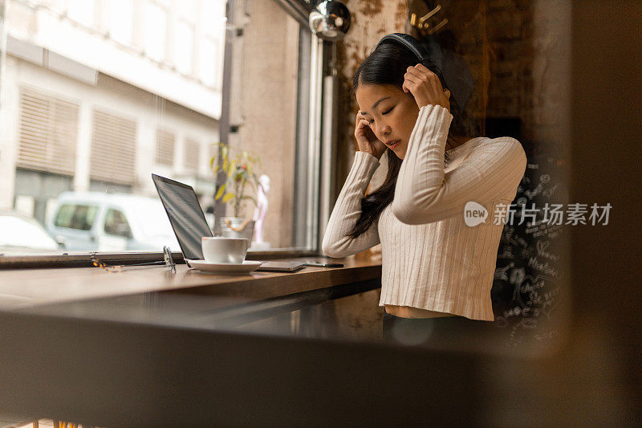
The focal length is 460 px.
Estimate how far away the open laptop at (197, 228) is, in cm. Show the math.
Opposite edges: (152, 174), (293, 272)
Real size ≈ 30.7 cm
Size in pixels = √((293 - 152)² + (272 - 174)²) = 172 px
Distance from the camera = focal length · real size / size in pixels = 460 · 30.7 / 172 = 82.1 cm
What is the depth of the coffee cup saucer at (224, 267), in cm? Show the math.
Opposite edges: (189, 266), (260, 267)
Real size ≈ 10.2 cm
Size in pixels = √((260 - 189)² + (267 - 266)²) = 71 px
Distance from the camera = focal length · real size / size in pixels = 460 · 10.2 / 71 = 66.1 cm
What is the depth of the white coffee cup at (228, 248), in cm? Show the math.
Opposite edges: (201, 250), (247, 250)
Real size ≈ 7.1 cm
Size in pixels = 247 - 201 = 46 px
Distance from the camera = focal length · real size / size in pixels = 460 · 7.1 / 46 = 71.0 cm
